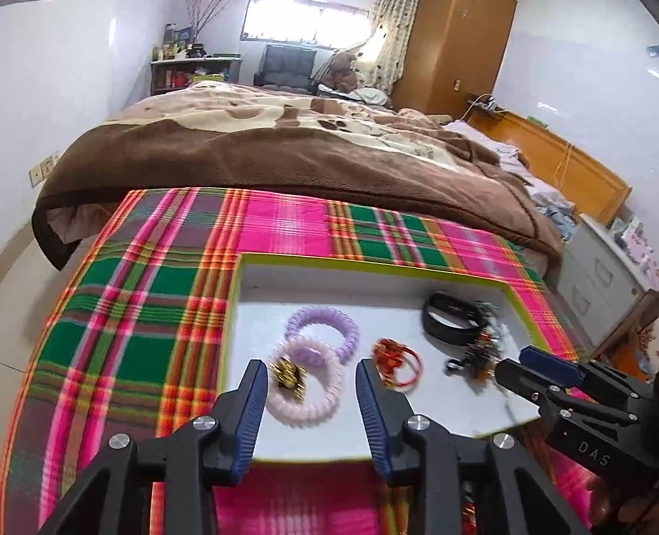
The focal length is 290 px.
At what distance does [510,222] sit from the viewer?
0.789m

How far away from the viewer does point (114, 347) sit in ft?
0.521

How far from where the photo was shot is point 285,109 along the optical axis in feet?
3.081

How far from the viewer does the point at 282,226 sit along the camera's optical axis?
31.5cm

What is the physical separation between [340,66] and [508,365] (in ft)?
9.094

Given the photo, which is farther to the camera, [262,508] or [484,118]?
[484,118]

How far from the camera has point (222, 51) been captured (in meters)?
2.042

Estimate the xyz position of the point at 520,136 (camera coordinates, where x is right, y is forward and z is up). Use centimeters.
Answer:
(126.4, 148.7, 89.1)

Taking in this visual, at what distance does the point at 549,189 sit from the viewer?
1.102m

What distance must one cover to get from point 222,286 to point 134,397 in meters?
0.116

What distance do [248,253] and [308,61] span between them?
106.44 inches

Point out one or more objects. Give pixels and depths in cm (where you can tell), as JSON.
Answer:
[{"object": "dark beaded bracelet", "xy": [479, 356]}, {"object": "black wristband", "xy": [453, 323]}, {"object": "red cord bracelet", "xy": [396, 366]}, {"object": "plaid cloth", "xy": [137, 321], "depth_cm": 18.2}, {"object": "purple coil band", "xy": [322, 330]}, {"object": "brown blanket", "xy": [279, 150], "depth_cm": 67.0}]

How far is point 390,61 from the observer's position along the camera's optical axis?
87.51 inches

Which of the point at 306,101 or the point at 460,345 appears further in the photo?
the point at 306,101

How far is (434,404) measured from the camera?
186mm

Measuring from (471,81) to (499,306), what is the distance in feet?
7.619

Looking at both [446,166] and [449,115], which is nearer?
[446,166]

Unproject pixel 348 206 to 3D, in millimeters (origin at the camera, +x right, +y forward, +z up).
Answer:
(26, 385, 82)
